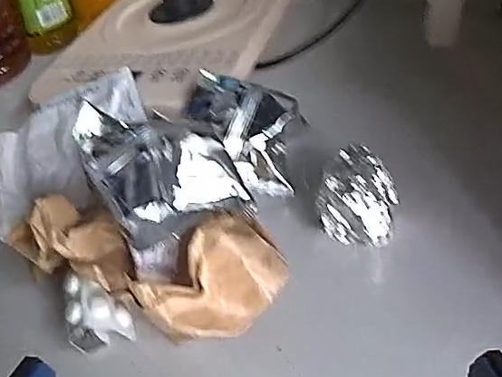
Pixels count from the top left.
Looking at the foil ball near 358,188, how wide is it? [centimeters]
4.0 cm
